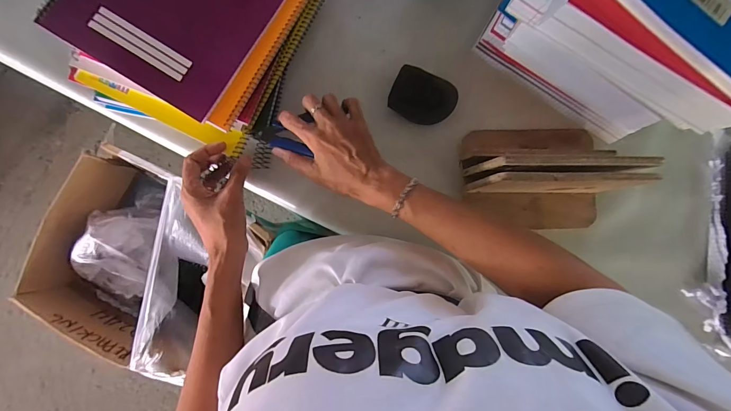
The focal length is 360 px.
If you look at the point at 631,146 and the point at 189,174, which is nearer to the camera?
the point at 189,174

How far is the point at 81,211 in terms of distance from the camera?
54.3cm

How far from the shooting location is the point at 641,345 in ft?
0.755

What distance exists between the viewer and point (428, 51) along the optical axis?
0.489m

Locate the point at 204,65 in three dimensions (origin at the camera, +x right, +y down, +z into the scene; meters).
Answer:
(-0.181, -0.157, 0.401)

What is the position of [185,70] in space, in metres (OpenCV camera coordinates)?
(-0.200, -0.151, 0.398)

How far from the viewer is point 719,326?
50.5 cm

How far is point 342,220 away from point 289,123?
0.145 metres

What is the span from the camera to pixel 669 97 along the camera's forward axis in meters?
0.359

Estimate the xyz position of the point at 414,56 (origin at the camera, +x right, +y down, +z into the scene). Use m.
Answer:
(0.066, -0.201, 0.484)

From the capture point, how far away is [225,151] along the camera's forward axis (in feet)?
1.411

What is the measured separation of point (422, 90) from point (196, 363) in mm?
406

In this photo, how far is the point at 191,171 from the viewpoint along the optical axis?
1.324 feet

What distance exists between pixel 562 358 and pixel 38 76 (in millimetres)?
616

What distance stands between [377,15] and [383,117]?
0.141 meters

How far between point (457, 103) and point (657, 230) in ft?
1.143

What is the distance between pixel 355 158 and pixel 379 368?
9.48 inches

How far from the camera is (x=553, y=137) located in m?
0.502

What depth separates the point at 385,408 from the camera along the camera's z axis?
7.27 inches

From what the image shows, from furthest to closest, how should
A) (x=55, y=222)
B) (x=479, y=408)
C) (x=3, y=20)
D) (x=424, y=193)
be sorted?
(x=55, y=222) > (x=3, y=20) > (x=424, y=193) > (x=479, y=408)

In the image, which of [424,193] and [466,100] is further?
[466,100]

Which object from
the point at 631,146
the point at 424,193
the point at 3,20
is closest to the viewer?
the point at 424,193

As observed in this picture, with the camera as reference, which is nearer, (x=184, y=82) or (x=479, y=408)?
(x=479, y=408)
